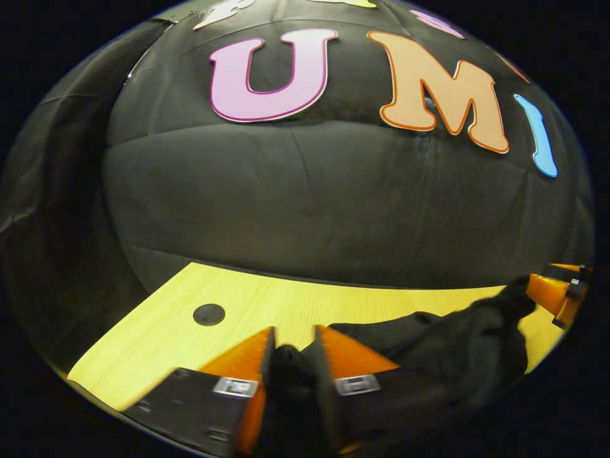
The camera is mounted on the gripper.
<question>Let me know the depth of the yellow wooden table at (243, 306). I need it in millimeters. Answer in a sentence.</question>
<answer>The camera's distance to the yellow wooden table at (243, 306) comes out to 302 mm.</answer>
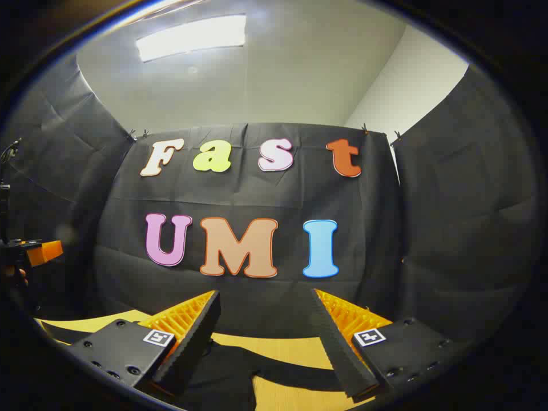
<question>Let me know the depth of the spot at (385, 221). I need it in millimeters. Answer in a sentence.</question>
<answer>The camera's distance to the spot at (385, 221) comes out to 826 mm.</answer>
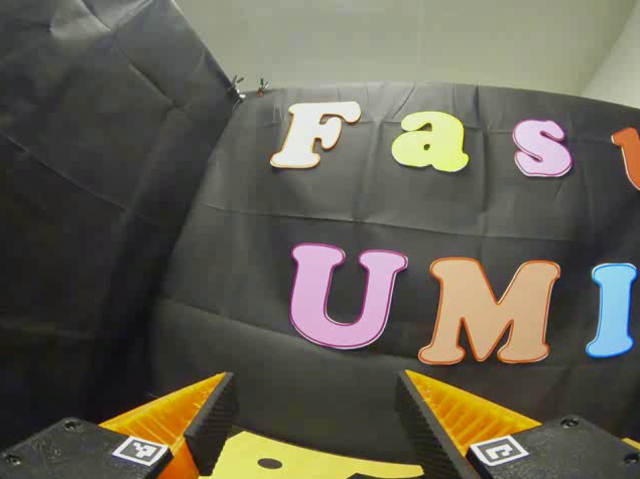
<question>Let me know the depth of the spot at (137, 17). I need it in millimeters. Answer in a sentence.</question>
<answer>The camera's distance to the spot at (137, 17) comes out to 583 mm.</answer>
